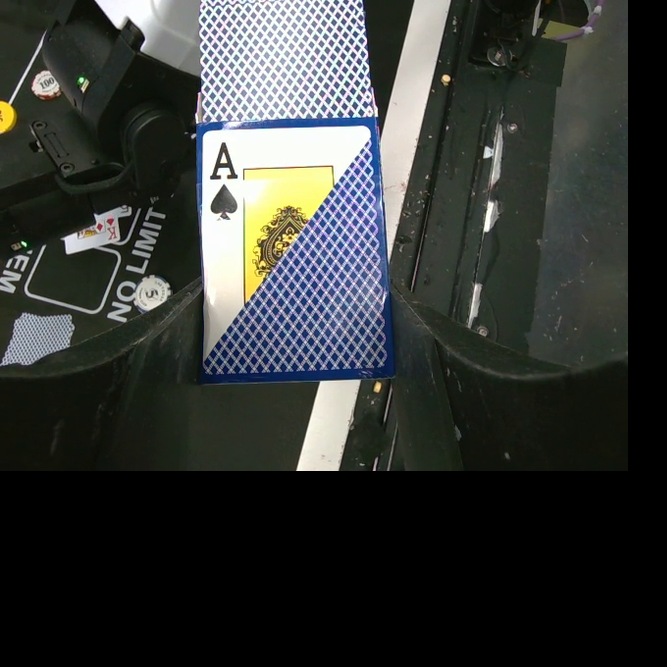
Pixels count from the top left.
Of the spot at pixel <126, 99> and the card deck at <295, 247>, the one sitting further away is the spot at pixel <126, 99>.
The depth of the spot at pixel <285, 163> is 135 mm.
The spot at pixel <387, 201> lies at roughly 432 mm from the camera.
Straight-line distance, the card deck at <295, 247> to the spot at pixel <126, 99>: 141 mm.
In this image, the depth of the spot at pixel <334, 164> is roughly 135 mm.
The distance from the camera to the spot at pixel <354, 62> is 146 mm.
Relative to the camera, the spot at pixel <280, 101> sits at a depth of 141 mm.
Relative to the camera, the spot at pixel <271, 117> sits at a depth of 139 mm.
